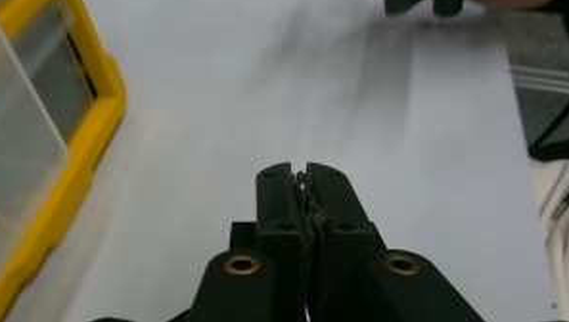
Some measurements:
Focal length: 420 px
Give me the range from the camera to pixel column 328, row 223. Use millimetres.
around 83 millimetres

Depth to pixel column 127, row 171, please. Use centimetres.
around 29.1 centimetres

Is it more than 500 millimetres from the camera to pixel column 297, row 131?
no

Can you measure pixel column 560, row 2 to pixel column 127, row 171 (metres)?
around 0.371 metres

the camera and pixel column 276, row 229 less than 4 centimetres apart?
no

